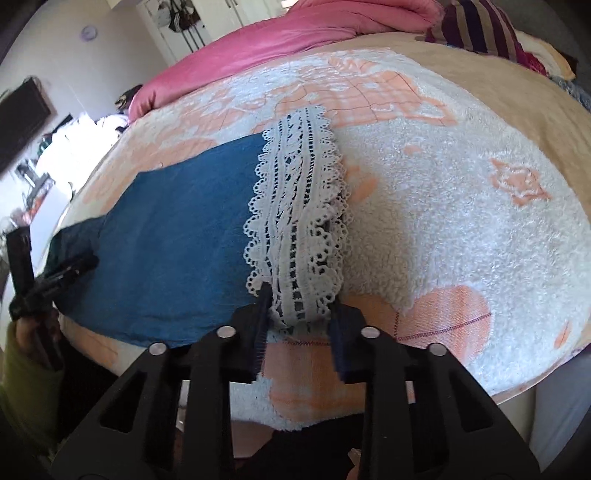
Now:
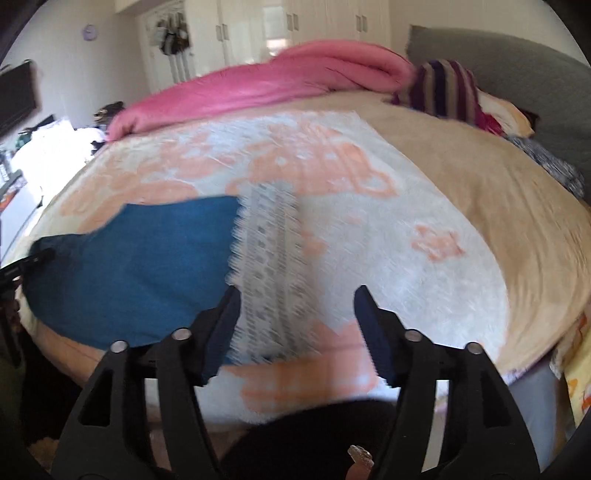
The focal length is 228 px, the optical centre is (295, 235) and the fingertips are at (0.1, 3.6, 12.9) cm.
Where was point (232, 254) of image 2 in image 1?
[254, 195]
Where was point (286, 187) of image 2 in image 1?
[315, 111]
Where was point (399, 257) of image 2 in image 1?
[480, 197]
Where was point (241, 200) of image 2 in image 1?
[263, 134]
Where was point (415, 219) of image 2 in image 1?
[486, 150]
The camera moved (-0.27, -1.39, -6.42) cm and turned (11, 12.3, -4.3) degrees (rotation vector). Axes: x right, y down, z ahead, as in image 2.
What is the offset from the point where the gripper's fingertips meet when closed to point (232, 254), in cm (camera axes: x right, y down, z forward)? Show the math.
In image 1: (254, 195)
Lens distortion: small
Corrected for the turn = (254, 195) rotated by (-11, -12.3, 4.3) degrees = (203, 233)
Disparity in x = 203 - 232 = -29 px
Pixels from centre = 203 - 295 = -92 px
Depth = (focal length * move right - pixels from centre * move ahead) / disparity = (228 * (-0.27) - (-92) * (-6.42)) / (-29) = (-61.56 - 590.64) / (-29) = -652.2 / (-29) = 22.5 cm
Right of the camera ≈ -6.4 cm
Down from the camera ≈ 1.9 cm
Offset = (right, down, depth) - fingertips = (-6.4, 1.9, 22.5) - (0.1, 3.6, 12.9) = (-6.5, -1.7, 9.6) cm
Would the fingertips close on that exact spot? no
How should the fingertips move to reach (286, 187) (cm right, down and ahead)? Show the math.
In image 1: (315, 111)
Lens distortion: too large to triangulate
Estimated depth ≈ 27.2 cm
Right of the camera ≈ -1.1 cm
Down from the camera ≈ -5.9 cm
Offset = (right, down, depth) - fingertips = (-1.1, -5.9, 27.2) - (0.1, 3.6, 12.9) = (-1.2, -9.5, 14.3) cm
Would the fingertips close on that exact spot? no
